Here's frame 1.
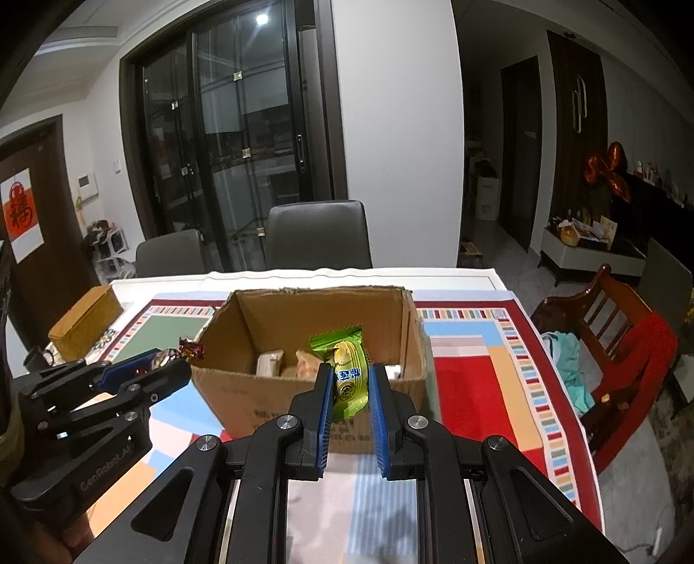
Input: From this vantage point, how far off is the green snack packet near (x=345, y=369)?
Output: Roughly 11.2 cm
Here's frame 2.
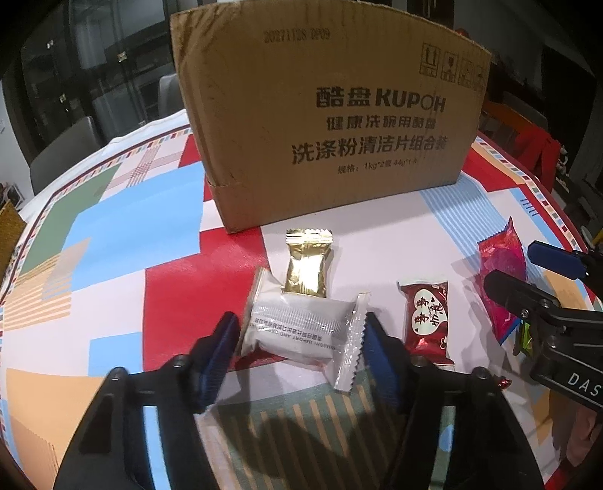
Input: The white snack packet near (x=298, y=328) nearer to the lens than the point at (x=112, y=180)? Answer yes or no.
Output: Yes
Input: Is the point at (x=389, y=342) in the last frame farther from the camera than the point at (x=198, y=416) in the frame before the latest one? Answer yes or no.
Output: No
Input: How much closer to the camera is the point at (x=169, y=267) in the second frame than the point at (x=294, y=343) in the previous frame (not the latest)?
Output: 22.4 cm
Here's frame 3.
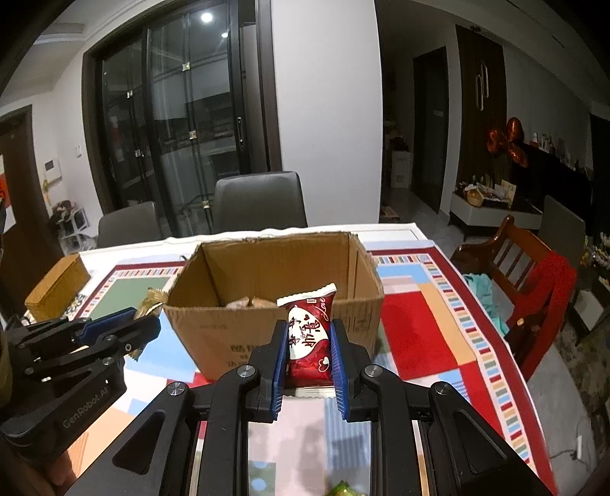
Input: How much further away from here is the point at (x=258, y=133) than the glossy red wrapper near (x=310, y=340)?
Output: Roughly 114.4 cm
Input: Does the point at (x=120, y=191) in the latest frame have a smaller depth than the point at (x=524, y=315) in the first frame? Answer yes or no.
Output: No
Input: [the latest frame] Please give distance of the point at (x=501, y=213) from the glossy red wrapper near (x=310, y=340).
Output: Roughly 257.1 cm
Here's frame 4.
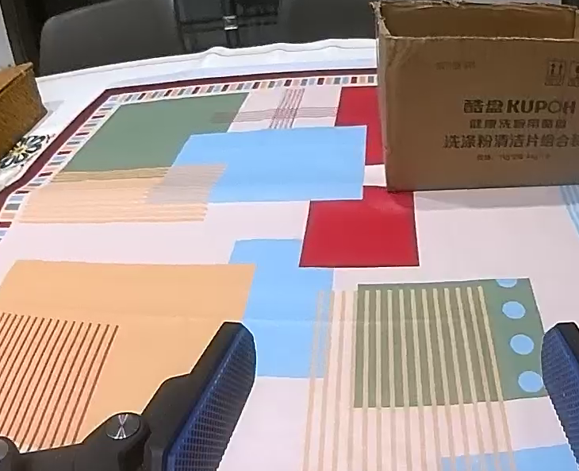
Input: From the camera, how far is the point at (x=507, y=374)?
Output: Roughly 28.6 cm
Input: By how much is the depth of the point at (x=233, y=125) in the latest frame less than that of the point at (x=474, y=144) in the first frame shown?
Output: 239.7 cm
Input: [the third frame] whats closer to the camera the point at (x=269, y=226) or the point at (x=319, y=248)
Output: The point at (x=319, y=248)
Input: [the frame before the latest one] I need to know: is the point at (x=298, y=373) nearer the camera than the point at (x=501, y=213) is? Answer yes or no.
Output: Yes
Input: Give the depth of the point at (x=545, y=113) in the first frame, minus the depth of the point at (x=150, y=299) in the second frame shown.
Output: 133.9 cm
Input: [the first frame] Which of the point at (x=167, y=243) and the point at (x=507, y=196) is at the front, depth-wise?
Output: The point at (x=167, y=243)
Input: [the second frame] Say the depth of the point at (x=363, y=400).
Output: Roughly 10.0 cm
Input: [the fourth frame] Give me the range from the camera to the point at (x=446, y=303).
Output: Roughly 34.3 cm
